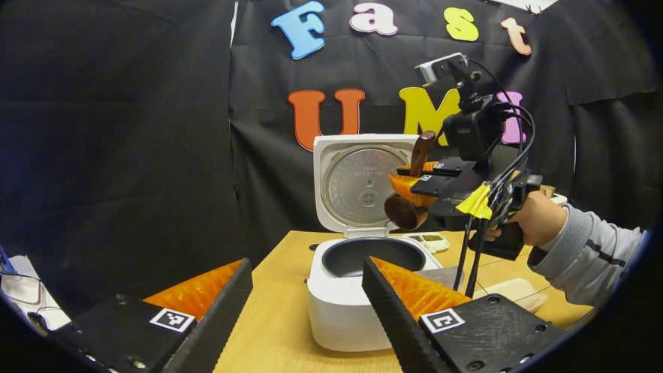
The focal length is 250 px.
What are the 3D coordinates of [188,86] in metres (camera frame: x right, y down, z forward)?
(-0.498, -0.379, 0.653)

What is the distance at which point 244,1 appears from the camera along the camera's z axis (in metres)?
0.767

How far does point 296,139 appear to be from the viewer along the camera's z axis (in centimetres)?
93.2

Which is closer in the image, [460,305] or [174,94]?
[460,305]

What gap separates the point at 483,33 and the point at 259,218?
145.8 cm

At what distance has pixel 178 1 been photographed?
46.0 cm

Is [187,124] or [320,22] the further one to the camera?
[320,22]

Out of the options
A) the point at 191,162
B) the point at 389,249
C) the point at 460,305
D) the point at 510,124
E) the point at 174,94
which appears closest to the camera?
the point at 460,305

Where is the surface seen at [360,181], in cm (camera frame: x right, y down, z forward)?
(5.7, -1.0, 47.9)

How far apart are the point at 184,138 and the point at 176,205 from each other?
0.848ft

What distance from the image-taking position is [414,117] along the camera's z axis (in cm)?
89.0

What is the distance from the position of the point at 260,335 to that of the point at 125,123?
68.7 centimetres

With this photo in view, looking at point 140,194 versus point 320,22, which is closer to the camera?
point 140,194

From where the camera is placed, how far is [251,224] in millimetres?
1010

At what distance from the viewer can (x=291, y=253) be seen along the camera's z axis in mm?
727

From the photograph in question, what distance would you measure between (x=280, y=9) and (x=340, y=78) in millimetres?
506

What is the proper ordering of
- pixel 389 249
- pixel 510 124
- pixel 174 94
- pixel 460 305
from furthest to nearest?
pixel 510 124 → pixel 174 94 → pixel 389 249 → pixel 460 305

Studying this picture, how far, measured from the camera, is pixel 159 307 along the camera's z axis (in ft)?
0.226

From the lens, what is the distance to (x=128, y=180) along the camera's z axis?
19.84 inches

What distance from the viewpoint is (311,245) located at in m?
0.781

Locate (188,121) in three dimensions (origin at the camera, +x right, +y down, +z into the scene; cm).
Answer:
(-49.2, -24.1, 68.5)

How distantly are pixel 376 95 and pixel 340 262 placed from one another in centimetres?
73.3

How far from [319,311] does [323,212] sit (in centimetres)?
25.3
